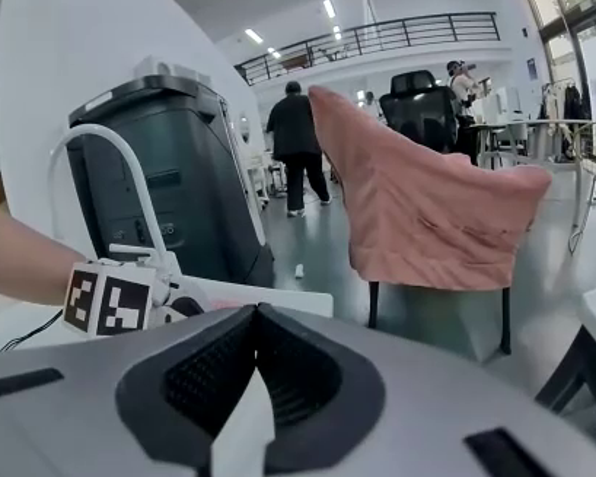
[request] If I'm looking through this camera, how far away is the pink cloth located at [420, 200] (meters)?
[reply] Depth: 0.554 meters.
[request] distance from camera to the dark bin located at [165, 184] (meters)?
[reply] Maybe 0.582 meters.
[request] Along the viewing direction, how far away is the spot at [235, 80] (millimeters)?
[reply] 3166 millimeters from the camera.
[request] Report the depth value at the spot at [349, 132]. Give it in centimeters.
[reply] It's about 53.5 centimeters away.
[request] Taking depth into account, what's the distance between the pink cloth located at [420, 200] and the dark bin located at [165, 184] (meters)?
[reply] 0.733 meters or so.
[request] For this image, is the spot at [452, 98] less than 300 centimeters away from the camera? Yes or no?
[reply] Yes
